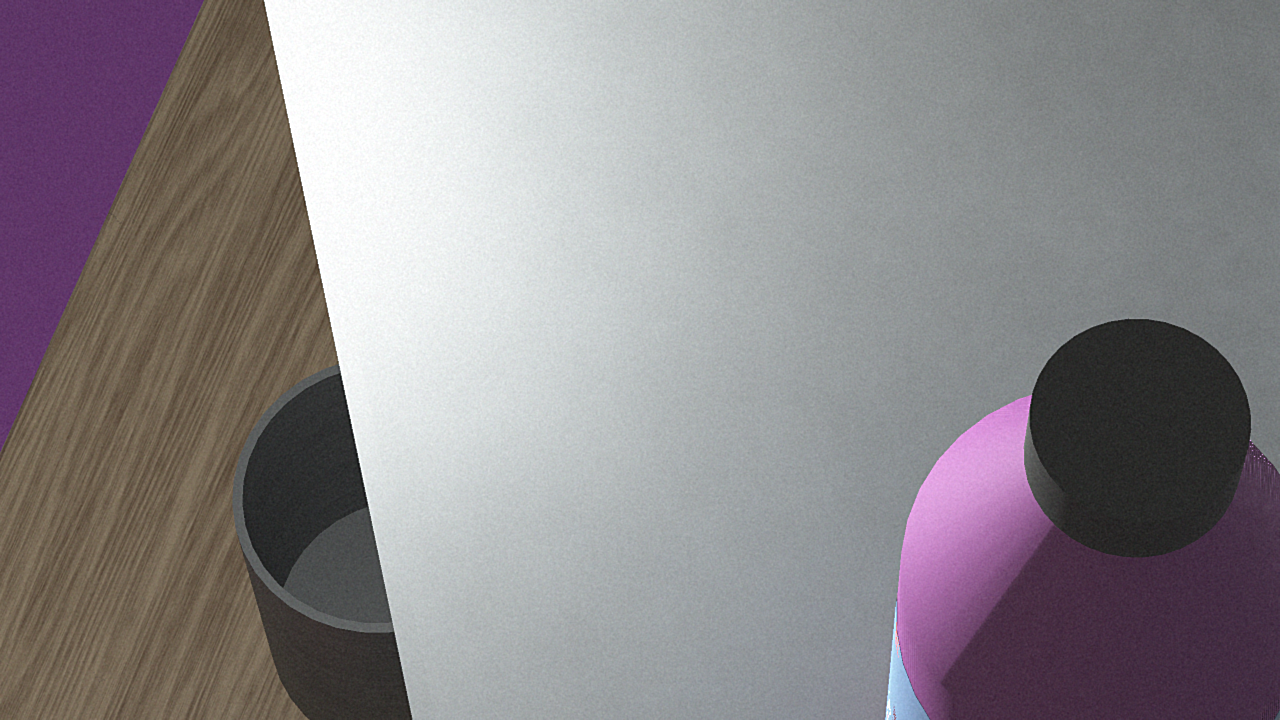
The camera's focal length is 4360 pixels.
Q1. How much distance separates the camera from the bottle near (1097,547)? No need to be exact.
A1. about 59 centimetres

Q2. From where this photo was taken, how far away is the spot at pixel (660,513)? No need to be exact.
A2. about 79 centimetres

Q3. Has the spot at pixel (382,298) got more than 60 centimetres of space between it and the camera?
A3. yes

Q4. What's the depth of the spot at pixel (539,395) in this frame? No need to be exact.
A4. about 80 centimetres

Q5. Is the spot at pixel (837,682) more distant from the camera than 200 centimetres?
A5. no

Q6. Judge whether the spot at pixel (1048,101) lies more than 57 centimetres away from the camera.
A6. yes

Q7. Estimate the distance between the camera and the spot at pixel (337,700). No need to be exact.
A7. about 135 centimetres

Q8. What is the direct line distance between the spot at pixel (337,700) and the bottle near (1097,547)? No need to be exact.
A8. about 78 centimetres

